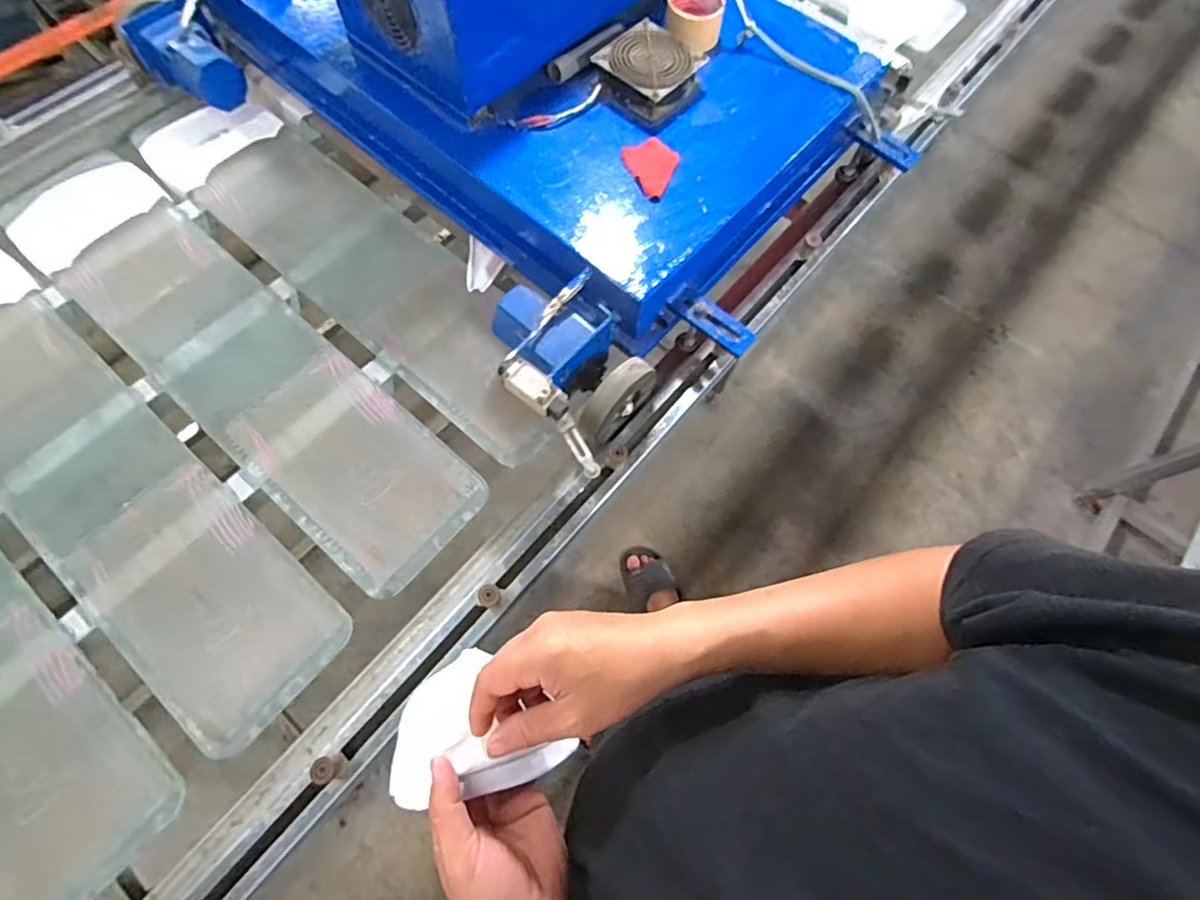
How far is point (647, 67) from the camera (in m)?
0.752
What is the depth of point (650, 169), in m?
0.730
